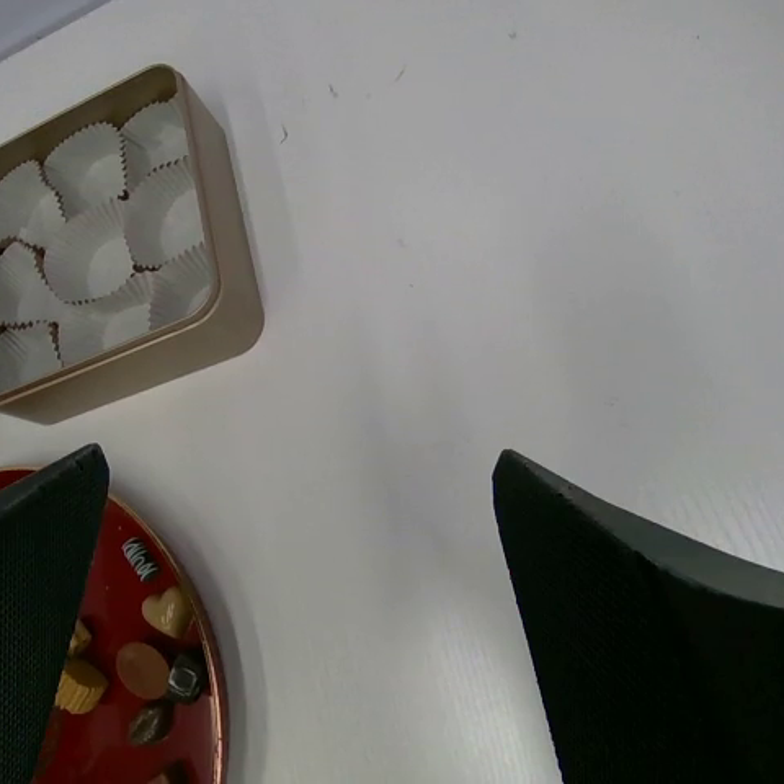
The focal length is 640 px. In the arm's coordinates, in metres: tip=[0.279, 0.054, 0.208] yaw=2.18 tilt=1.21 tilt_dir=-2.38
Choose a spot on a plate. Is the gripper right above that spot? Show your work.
Plate: pixel (87, 750)
Spot straight below the gripper: (449, 538)
Offset right in the picture ≈ -0.207 m
Offset up in the picture ≈ -0.113 m
Picture right, in the arm's axes = (cos(yaw), sin(yaw)) = (cos(2.18), sin(2.18)) = (-0.572, 0.820)
Picture up, in the arm's axes = (-sin(yaw), cos(yaw)) = (-0.820, -0.572)
Move = offset right · picture right + offset up · picture up = -0.207 · (-0.572, 0.820) + (-0.113) · (-0.820, -0.572) = (0.211, -0.105) m
Target = tip + move = (0.279, 0.054) + (0.211, -0.105) = (0.490, -0.051) m
Length of the move = √(0.211² + (-0.105)²) = 0.236 m
Lined up (within 0.02 m)? 0.236 ≥ 0.02, so no
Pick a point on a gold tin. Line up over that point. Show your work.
Gold tin: pixel (226, 327)
Spot straight below the gripper: (449, 538)
Offset right in the picture ≈ -0.112 m
Offset up in the picture ≈ 0.117 m
Picture right, in the arm's axes = (cos(yaw), sin(yaw)) = (cos(2.18), sin(2.18)) = (-0.572, 0.820)
Picture up, in the arm's axes = (-sin(yaw), cos(yaw)) = (-0.820, -0.572)
Move = offset right · picture right + offset up · picture up = -0.112 · (-0.572, 0.820) + 0.117 · (-0.820, -0.572) = (-0.032, -0.159) m
Target = tip + move = (0.279, 0.054) + (-0.032, -0.159) = (0.247, -0.105) m
Length of the move = √((-0.032)² + (-0.159)²) = 0.162 m
Already lined up (within 0.02 m)? 0.162 ≥ 0.02, so no
